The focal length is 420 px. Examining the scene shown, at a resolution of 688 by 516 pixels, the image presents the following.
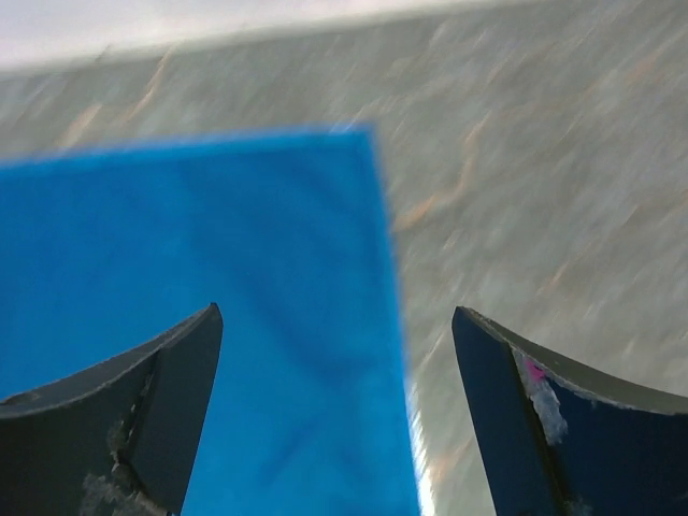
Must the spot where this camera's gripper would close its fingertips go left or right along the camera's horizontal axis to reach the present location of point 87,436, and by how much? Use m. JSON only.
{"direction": "left", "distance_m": 0.041}

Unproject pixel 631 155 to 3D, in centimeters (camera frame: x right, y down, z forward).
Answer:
(21.1, -7.6, 30.3)

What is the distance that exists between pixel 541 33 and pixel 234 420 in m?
0.362

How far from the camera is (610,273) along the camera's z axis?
0.970 ft

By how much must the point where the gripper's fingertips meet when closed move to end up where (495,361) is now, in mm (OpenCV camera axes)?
(42, 6, -40)

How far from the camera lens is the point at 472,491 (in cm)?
28.4

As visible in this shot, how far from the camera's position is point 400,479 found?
285 millimetres

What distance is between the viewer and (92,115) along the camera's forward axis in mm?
317

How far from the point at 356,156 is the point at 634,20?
0.767 feet

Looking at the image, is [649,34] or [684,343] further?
[649,34]

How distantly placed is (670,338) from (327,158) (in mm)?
273

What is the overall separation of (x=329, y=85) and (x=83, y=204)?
20.4cm

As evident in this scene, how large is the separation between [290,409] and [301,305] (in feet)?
0.236

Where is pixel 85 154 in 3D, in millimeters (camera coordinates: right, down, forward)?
(-193, -79, 314)

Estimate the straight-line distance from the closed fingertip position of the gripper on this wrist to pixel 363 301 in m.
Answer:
0.150

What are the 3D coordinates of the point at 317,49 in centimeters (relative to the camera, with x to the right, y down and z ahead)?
(-1.8, -15.9, 31.7)

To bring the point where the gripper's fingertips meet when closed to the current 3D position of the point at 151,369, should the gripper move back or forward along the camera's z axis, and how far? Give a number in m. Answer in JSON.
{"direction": "back", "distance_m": 0.055}

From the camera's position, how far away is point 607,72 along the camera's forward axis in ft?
1.016

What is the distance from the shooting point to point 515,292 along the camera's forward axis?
29.6cm

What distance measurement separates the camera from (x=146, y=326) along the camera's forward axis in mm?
300

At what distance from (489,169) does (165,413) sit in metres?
0.274

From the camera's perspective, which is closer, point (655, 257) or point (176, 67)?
point (655, 257)

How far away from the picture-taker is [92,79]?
1.049ft

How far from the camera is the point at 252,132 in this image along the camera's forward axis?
312 millimetres
